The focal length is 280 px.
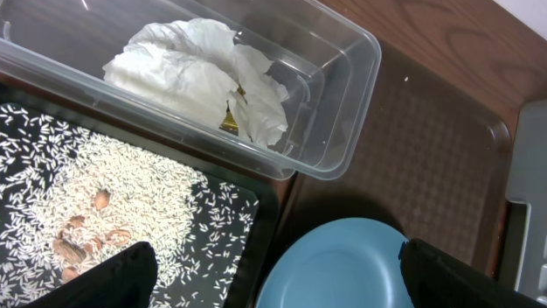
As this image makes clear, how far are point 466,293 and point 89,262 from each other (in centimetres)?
28.3

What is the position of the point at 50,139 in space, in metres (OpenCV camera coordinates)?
(-0.195, -0.013, 0.248)

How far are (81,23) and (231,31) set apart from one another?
140mm

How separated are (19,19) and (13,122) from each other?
0.093 meters

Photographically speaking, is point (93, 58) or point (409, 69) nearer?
point (93, 58)

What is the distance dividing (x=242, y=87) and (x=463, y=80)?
13.86 inches

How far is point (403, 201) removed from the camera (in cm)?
35.8

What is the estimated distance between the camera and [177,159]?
277mm

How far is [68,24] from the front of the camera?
0.862 ft

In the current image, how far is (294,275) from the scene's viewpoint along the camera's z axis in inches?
11.65

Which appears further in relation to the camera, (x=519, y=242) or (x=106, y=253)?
(x=519, y=242)

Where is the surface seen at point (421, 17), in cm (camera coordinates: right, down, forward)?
(21.1, -19.5, 39.9)

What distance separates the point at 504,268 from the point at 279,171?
0.352m

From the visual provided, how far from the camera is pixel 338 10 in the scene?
1.177 feet

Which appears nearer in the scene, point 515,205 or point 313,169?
point 313,169

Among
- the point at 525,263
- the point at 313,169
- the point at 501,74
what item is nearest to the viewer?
the point at 313,169

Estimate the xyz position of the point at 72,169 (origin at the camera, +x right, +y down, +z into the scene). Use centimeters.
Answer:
(-17.7, 1.4, 25.0)

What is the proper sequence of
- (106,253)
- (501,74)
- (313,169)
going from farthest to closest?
1. (501,74)
2. (106,253)
3. (313,169)

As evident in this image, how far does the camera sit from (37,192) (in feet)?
0.793

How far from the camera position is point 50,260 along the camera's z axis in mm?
240

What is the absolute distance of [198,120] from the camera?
0.214 metres

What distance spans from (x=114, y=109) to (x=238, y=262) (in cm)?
19.0

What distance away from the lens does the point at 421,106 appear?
0.381 metres
